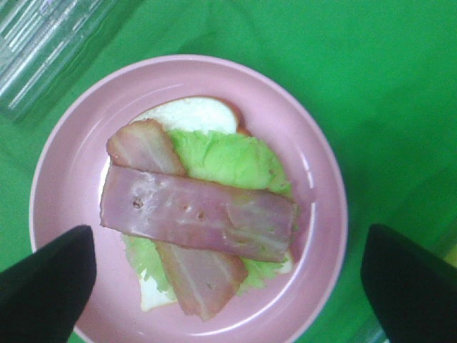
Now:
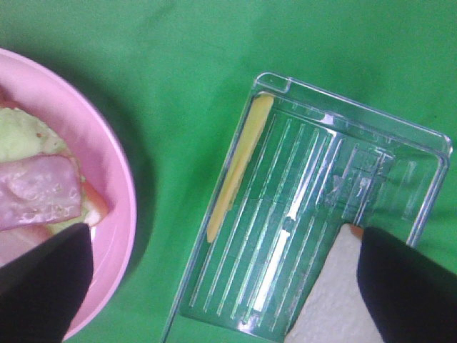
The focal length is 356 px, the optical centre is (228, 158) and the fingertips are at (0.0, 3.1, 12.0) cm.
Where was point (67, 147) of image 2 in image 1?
[291, 192]
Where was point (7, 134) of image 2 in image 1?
[243, 162]
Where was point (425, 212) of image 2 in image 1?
out of view
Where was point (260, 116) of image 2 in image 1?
out of view
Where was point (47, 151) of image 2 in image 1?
[272, 189]
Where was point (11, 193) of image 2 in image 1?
[227, 217]
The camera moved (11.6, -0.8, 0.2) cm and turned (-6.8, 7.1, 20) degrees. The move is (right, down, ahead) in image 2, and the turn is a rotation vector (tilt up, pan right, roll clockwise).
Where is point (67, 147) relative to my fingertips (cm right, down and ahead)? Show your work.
Match in image 1: (291, 192)
Lens distortion: small
Corrected for the turn = (291, 192) rotated by (6.8, -7.1, -20) degrees = (247, 135)
Parallax in x = 247 - 67 = 180 px
Pixels from centre = 247 - 228 = 19 px
Depth = (focal length * move right - pixels from centre * move ahead) / parallax = (356 * 11.6 - 19 * 0.2) / 180 = (4129.6 - 3.8) / 180 = 4125.8 / 180 = 22.9 cm
Right of the camera = (x - centre x) * depth / focal length = (67 - 228) * 22.9 / 356 = -10.4 cm
Down from the camera = (y - centre y) * depth / focal length = (147 - 158) * 22.9 / 356 = -0.7 cm
From the fingertips = (right, down, depth) - fingertips = (-10.4, -0.7, 22.9) - (0.0, 3.1, 12.0) = (-10.4, -3.8, 10.9) cm
Between the fingers? no
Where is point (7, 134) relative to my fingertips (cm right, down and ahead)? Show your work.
Match in image 1: (243, 162)
Lens distortion: small
Corrected for the turn = (243, 162) rotated by (6.8, -7.1, -20) degrees = (193, 123)
Parallax in x = 193 - 7 = 186 px
Pixels from centre = 193 - 228 = -35 px
Depth = (focal length * move right - pixels from centre * move ahead) / parallax = (356 * 11.6 - (-35) * 0.2) / 186 = (4129.6 - (-7)) / 186 = 4136.6 / 186 = 22.2 cm
Right of the camera = (x - centre x) * depth / focal length = (7 - 228) * 22.2 / 356 = -13.8 cm
Down from the camera = (y - centre y) * depth / focal length = (134 - 158) * 22.2 / 356 = -1.5 cm
From the fingertips = (right, down, depth) - fingertips = (-13.8, -1.5, 22.2) - (0.0, 3.1, 12.0) = (-13.8, -4.6, 10.2) cm
Between the fingers? no
